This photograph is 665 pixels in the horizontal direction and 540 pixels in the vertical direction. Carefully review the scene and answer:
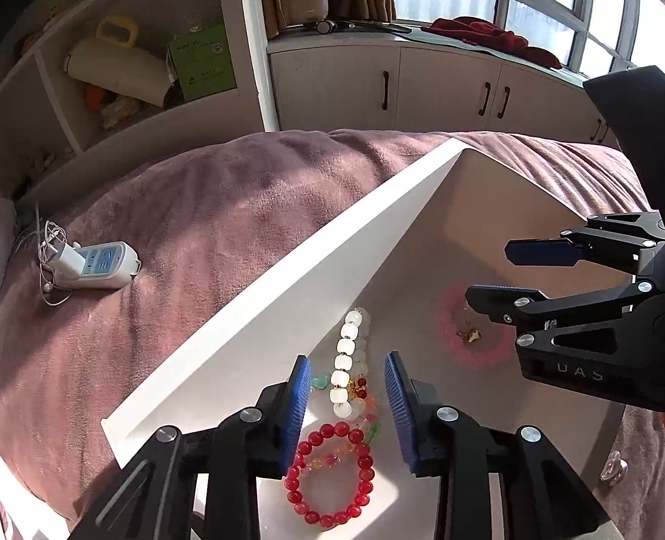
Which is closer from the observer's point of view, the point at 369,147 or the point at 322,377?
the point at 322,377

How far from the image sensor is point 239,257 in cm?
25.4

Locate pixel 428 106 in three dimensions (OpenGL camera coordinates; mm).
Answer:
(294, 525, -754)

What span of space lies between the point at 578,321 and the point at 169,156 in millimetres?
531

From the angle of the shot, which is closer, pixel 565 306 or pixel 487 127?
pixel 565 306

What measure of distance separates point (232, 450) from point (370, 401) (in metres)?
0.137

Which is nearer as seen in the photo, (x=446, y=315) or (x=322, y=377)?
(x=322, y=377)

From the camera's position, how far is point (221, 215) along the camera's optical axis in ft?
0.938

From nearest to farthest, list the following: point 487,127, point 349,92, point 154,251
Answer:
point 154,251, point 349,92, point 487,127

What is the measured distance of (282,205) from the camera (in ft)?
0.932

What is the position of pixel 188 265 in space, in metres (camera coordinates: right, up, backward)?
(-0.140, 0.006, -0.253)

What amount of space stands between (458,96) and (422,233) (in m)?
0.807

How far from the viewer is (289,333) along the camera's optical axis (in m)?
0.148

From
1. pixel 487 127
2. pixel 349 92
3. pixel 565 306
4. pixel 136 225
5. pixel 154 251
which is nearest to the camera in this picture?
pixel 565 306

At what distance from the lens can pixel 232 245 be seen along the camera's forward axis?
0.860 feet

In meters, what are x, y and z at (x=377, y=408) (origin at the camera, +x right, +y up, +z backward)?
(0.031, -0.095, -0.177)

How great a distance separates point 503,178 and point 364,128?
74.0 cm

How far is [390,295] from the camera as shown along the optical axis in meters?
0.223

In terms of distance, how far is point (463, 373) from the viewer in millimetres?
184

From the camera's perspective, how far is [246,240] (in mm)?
264

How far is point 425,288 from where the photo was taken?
229 mm

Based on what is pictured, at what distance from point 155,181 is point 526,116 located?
1.144m

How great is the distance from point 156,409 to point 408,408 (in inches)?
4.03
